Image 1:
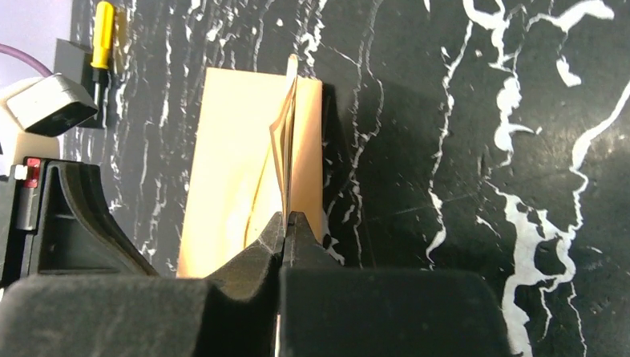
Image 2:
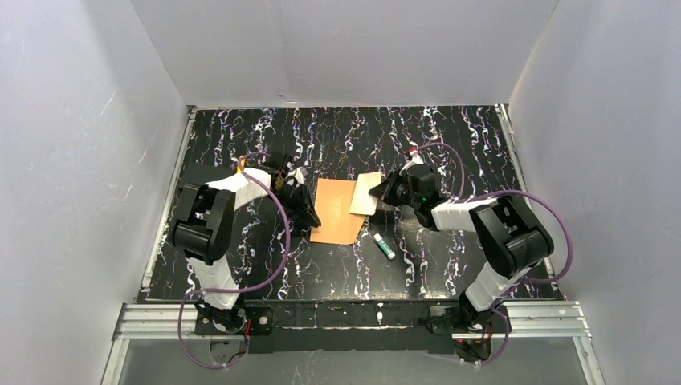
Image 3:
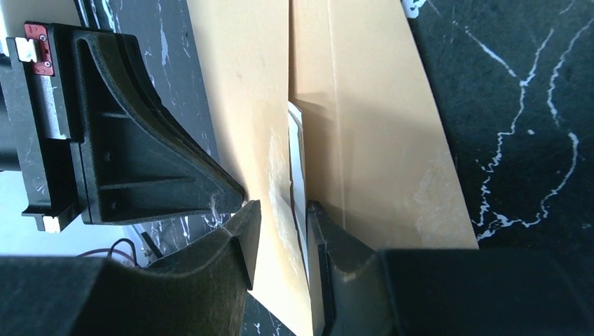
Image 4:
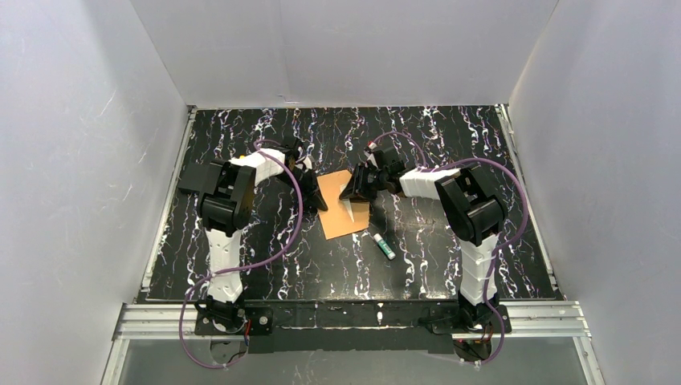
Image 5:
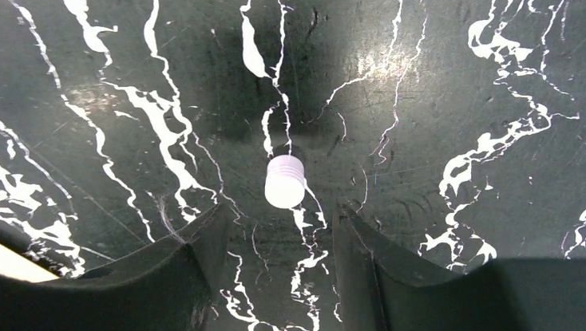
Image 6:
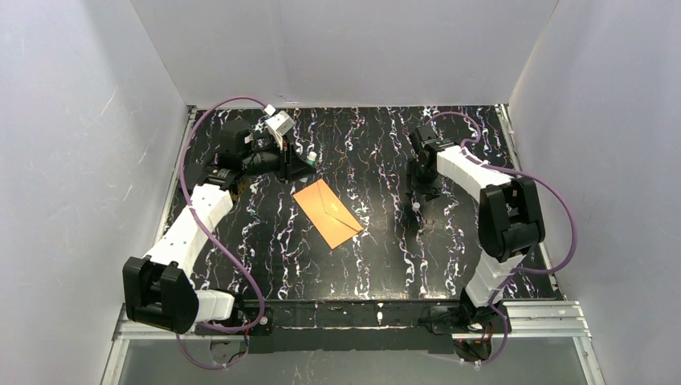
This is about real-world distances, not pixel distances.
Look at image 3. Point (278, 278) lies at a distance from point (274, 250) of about 0.9 inches.
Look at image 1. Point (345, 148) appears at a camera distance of 7.6 inches.
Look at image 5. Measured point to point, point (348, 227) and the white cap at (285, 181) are 2.6 inches apart.
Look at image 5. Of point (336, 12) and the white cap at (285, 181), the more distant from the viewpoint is the white cap at (285, 181).
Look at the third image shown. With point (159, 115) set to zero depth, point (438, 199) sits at -2.7 inches.
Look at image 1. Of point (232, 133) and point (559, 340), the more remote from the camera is point (232, 133).
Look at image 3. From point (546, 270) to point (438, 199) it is 2.8 inches.
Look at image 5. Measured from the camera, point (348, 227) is 4.4 inches away.
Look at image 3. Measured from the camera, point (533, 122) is 3.0 inches away.
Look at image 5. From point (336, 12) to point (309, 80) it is 1.2 inches.
